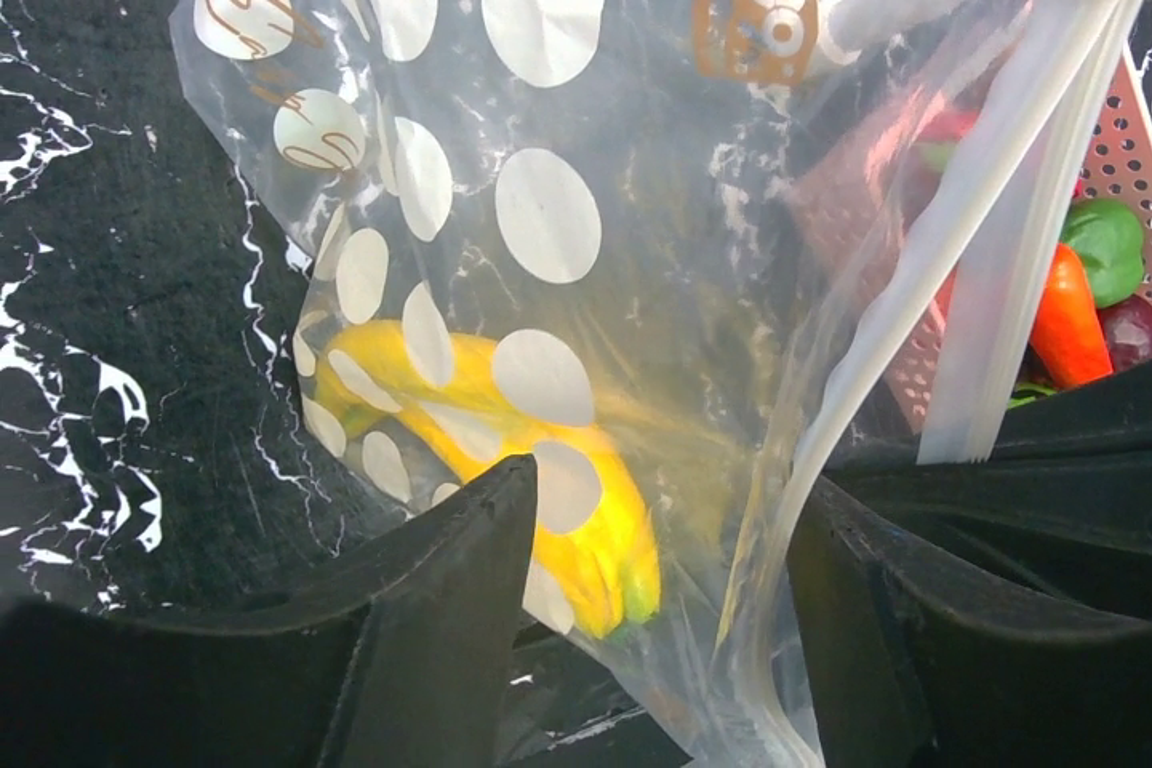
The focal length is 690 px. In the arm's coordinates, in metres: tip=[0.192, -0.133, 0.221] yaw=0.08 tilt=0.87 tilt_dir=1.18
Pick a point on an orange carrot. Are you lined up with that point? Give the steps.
Orange carrot: pixel (1066, 332)
Spot straight below the gripper: (457, 378)
Error right in the picture ≈ 0.343 m
Error up in the picture ≈ 0.020 m
Picture right, in the arm's axes = (cos(yaw), sin(yaw)) = (cos(0.08), sin(0.08)) = (0.997, 0.080)
Picture up, in the arm's axes = (-sin(yaw), cos(yaw)) = (-0.080, 0.997)
Move = error right × picture right + error up × picture up = 0.343 × (0.997, 0.080) + 0.020 × (-0.080, 0.997) = (0.340, 0.047) m
Goal = tip + move = (0.192, -0.133) + (0.340, 0.047) = (0.532, -0.086) m
Distance to move = √(0.340² + 0.047²) = 0.343 m
Lined up (within 0.02 m)? 0.343 ≥ 0.02, so no
